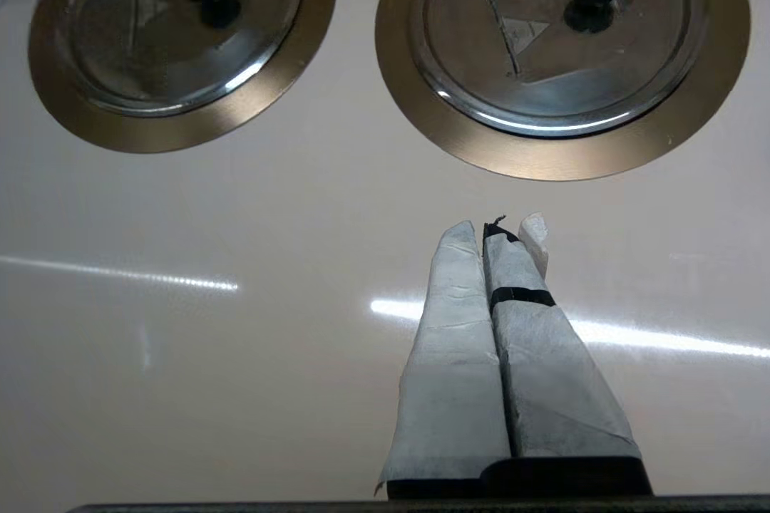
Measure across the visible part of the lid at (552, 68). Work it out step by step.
Real size ≈ 20.0 cm
Edges: (419, 68), (689, 68)
Size in pixels = 689 - 419 = 270 px
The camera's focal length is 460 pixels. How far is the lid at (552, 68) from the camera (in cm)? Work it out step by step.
Depth = focal length * real size / size in pixels = 460 * 20.0 / 270 = 34.1 cm
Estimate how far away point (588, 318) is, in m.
0.301
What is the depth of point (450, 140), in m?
0.345
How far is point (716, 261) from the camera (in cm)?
30.0
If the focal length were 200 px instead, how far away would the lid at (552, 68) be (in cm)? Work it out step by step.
Depth = focal length * real size / size in pixels = 200 * 20.0 / 270 = 14.8 cm
